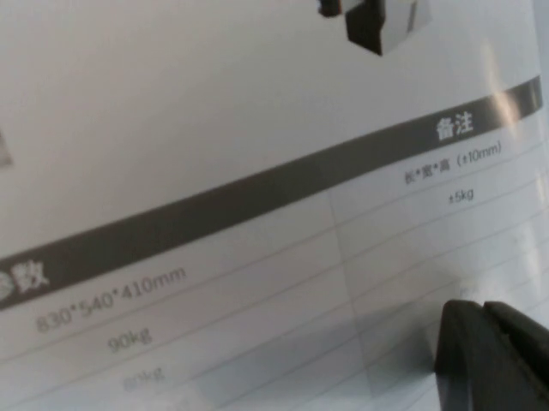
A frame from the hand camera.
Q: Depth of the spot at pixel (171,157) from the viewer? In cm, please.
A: 9.1 centimetres.
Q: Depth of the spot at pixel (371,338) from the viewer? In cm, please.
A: 11.2 centimetres.
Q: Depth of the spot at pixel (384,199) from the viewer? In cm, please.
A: 11.2 centimetres.
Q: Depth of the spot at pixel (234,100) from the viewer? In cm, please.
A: 9.5 centimetres.
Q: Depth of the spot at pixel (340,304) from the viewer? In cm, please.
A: 10.8 centimetres.
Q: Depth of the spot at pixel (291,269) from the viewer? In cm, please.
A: 10.2 centimetres.
